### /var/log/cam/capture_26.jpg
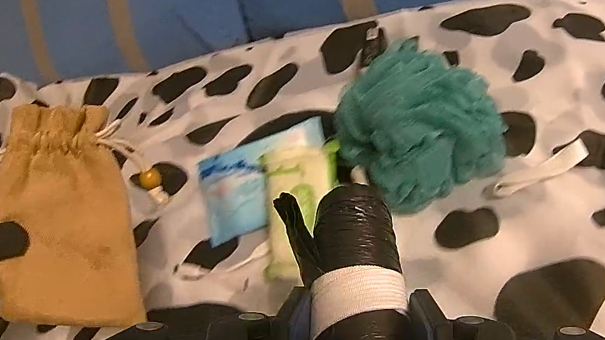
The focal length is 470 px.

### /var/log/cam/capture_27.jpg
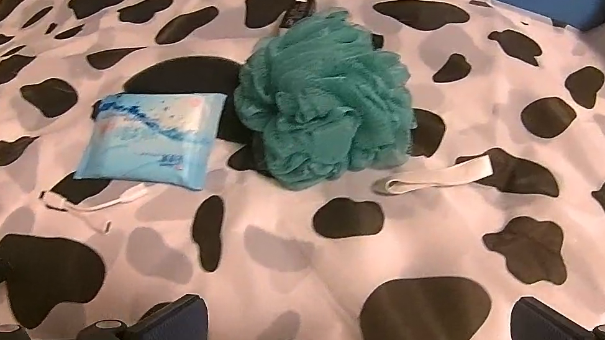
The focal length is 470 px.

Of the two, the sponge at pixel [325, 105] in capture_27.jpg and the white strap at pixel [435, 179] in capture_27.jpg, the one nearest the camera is the sponge.
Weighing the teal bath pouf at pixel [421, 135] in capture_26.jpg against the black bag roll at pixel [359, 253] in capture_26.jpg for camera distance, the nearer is the black bag roll.
